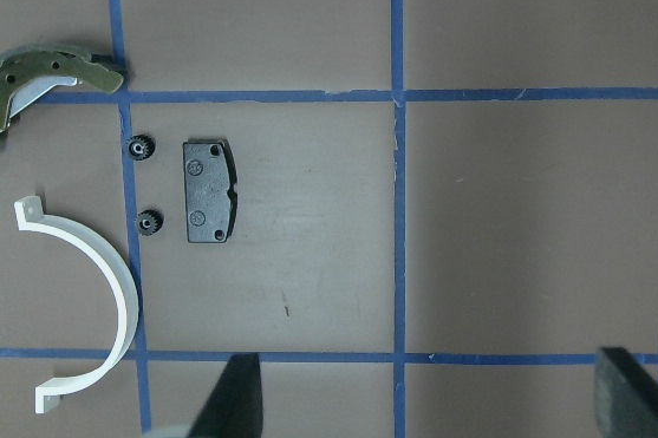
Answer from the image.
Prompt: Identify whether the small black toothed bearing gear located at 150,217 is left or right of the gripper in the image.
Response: Left, that's it.

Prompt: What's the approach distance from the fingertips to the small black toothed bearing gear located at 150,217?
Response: 12.7 inches along the approach axis.

